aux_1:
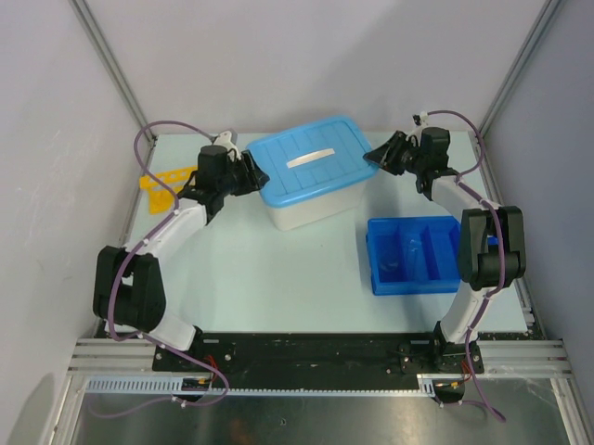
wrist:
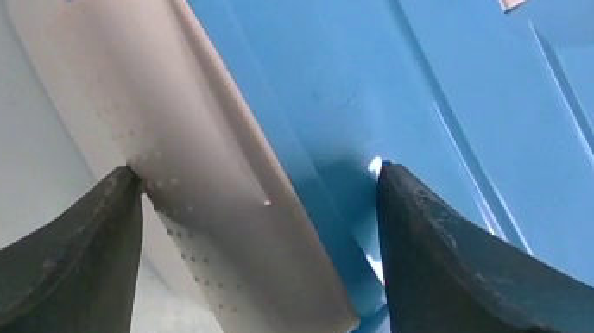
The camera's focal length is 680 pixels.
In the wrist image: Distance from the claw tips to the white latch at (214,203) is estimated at 2.4 centimeters.
